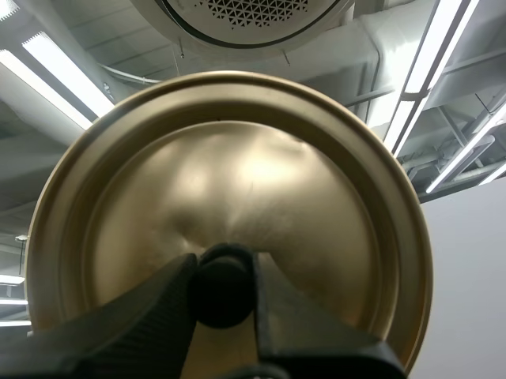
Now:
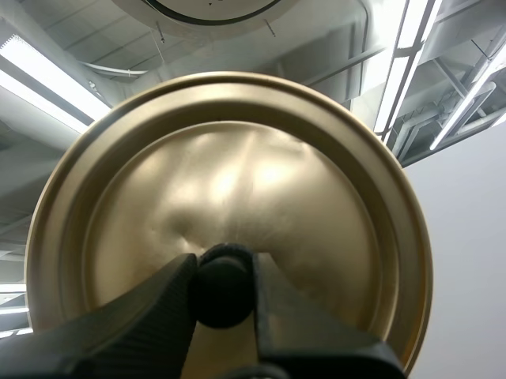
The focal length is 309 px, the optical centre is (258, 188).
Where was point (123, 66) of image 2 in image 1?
[138, 73]
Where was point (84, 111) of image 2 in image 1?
[94, 111]
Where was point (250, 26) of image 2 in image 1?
[267, 53]
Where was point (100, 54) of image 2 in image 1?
[118, 58]
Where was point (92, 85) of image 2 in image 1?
[107, 87]
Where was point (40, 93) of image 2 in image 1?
[54, 88]
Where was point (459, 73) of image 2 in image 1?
[461, 123]
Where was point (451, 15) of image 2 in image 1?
[458, 68]
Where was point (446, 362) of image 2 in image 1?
out of view
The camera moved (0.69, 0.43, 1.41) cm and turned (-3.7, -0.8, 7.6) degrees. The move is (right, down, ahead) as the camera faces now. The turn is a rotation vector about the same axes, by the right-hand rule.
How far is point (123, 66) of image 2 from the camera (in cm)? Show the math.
In image 1: (138, 73)
Lens distortion: small
Without the rotation = (138, 73) rotated by (3.7, 0.8, -7.6) degrees = (124, 68)
Parallax in y = 68 - 66 = 2 px, too small to triangulate
Depth ~ 226.7 cm
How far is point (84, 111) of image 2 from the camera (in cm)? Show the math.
In image 1: (94, 111)
Lens distortion: small
Without the rotation = (94, 111) rotated by (3.7, 0.8, -7.6) degrees = (87, 113)
Parallax in x = 87 - 84 = 3 px, too small to triangulate
Depth ~ 186.1 cm
